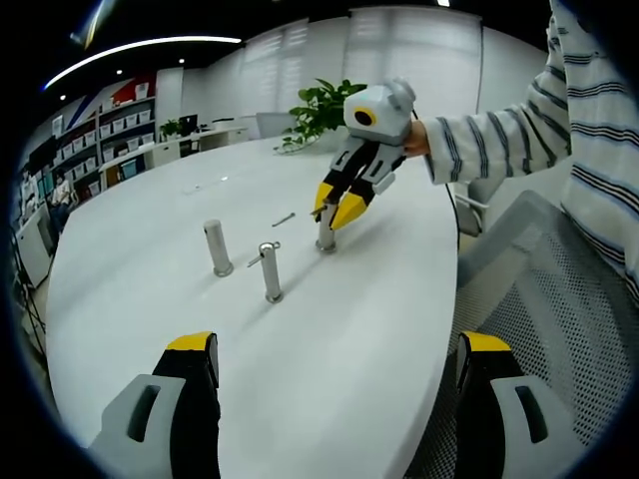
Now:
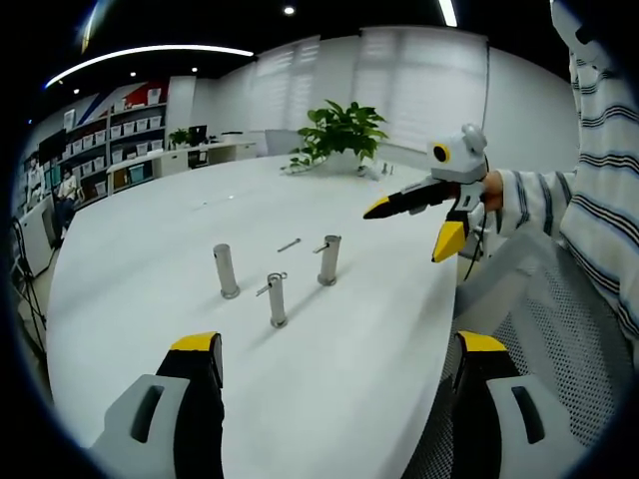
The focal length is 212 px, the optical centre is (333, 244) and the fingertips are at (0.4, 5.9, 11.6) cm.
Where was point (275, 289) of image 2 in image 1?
[267, 261]
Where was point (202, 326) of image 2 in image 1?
[195, 307]
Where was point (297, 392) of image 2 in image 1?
[296, 371]
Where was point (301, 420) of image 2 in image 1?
[301, 401]
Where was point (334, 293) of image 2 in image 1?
[333, 263]
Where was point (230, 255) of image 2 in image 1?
[221, 232]
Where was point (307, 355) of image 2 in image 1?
[305, 330]
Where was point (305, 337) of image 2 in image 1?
[302, 312]
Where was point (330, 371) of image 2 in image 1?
[331, 346]
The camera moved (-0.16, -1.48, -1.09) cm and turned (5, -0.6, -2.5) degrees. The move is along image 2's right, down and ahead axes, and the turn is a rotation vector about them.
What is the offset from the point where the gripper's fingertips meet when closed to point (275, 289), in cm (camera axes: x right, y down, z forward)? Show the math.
Same point in image 1: (267, 261)
Lens distortion: too large to triangulate
Depth ≈ 18.4 cm
Right of the camera ≈ -5.3 cm
Down from the camera ≈ 4.1 cm
From the fingertips = (right, down, depth) - fingertips = (-5.3, 4.1, 18.4) - (0.4, 5.9, 11.6) = (-5.7, -1.8, 6.8) cm
If I closed now, would that point be between the fingertips? no
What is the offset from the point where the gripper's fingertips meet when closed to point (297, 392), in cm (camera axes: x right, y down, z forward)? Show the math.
Same point in image 1: (296, 371)
Lens distortion: too large to triangulate
Depth ≈ 14.7 cm
Right of the camera ≈ -3.1 cm
Down from the camera ≈ 12.7 cm
From the fingertips = (right, down, depth) - fingertips = (-3.1, 12.7, 14.7) - (0.4, 5.9, 11.6) = (-3.5, 6.8, 3.1) cm
If I closed now, would that point be between the fingertips? no
